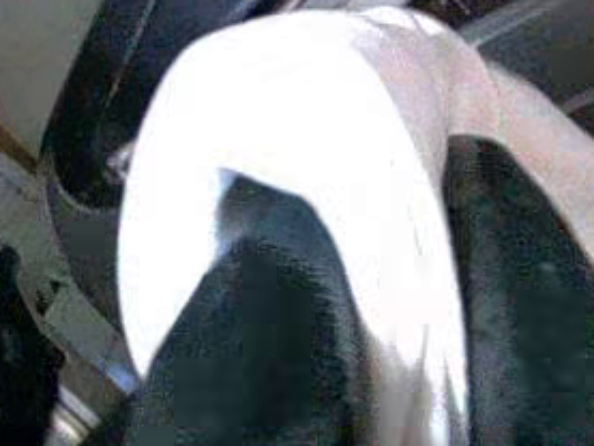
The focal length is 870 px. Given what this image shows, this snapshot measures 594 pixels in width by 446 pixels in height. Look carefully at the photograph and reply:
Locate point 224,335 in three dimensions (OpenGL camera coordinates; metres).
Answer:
(-0.005, -0.008, -0.064)

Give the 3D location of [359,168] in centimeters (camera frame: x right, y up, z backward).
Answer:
(0.5, 0.5, -7.2)

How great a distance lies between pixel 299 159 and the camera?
0.246 ft

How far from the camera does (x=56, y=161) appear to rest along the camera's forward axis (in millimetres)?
578

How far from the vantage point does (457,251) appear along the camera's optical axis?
72 millimetres

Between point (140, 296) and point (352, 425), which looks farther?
point (140, 296)

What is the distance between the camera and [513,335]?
64mm

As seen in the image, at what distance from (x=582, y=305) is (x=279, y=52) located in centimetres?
3.7

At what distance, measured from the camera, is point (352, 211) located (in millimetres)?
70

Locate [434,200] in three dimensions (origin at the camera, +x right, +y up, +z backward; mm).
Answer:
(11, 2, -71)

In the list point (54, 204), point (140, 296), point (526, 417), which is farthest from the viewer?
point (54, 204)

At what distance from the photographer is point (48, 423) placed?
7.00 inches

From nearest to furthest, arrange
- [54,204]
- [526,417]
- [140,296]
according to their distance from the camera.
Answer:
[526,417], [140,296], [54,204]

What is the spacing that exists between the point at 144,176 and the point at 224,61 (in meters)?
0.02

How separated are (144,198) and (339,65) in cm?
3.1

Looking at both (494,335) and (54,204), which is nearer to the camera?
(494,335)

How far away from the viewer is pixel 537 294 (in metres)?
0.07

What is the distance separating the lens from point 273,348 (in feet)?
0.20

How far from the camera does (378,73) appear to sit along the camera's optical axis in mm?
78

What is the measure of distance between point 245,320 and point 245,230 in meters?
0.01

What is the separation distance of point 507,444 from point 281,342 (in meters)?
0.02
